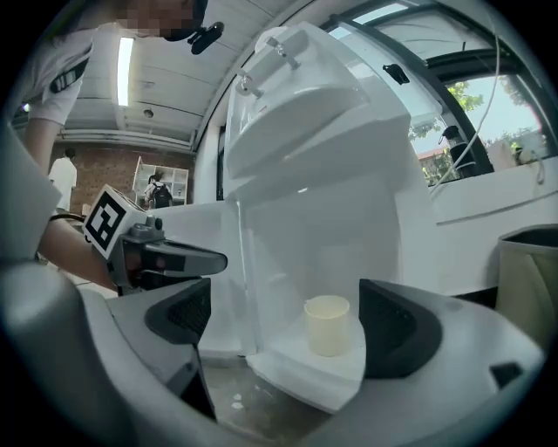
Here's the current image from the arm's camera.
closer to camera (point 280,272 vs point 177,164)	point 280,272
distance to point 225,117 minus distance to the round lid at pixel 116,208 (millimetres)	No round lid in this image.
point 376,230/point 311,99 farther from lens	point 376,230
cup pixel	327,326
